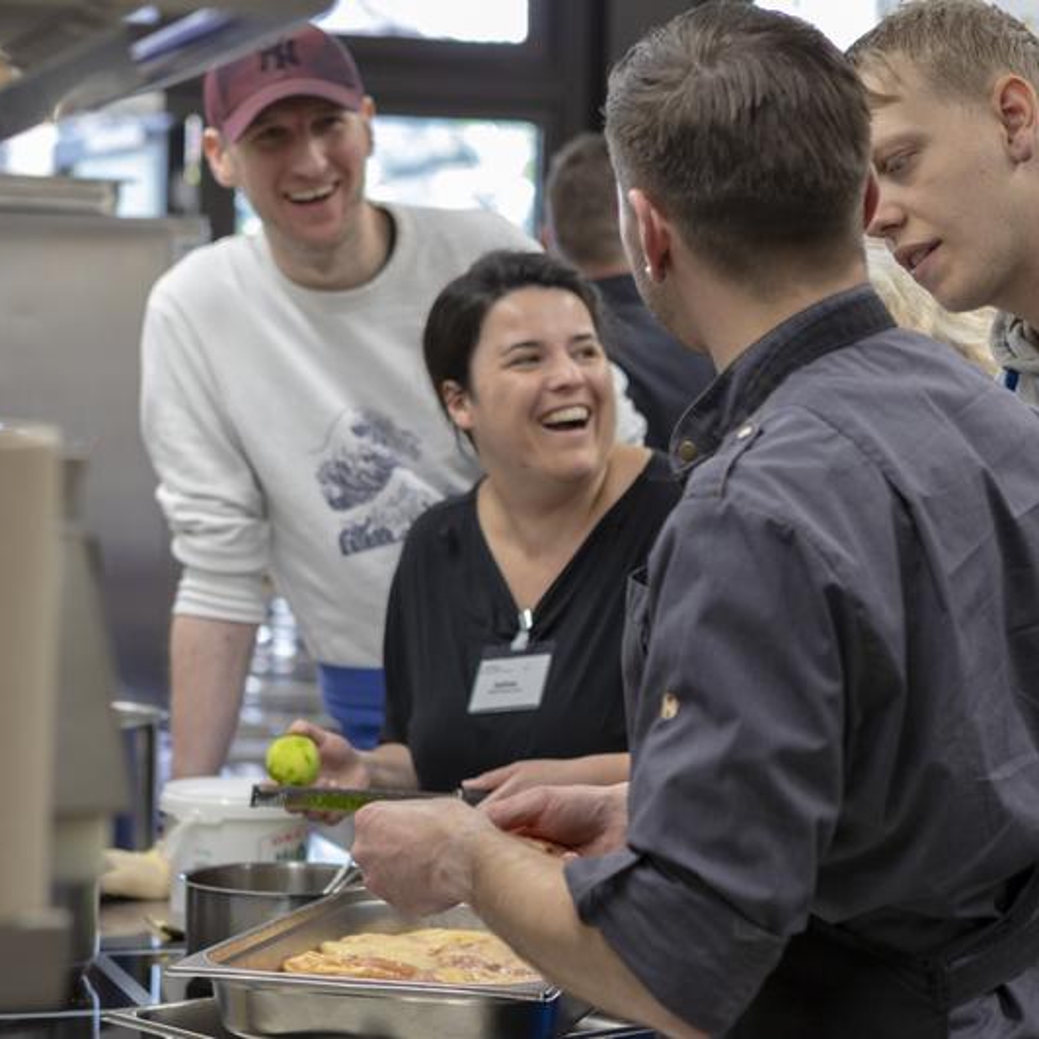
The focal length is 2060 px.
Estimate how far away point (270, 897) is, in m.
2.172
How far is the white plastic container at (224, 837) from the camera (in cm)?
242.6
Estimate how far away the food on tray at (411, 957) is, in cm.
202.5
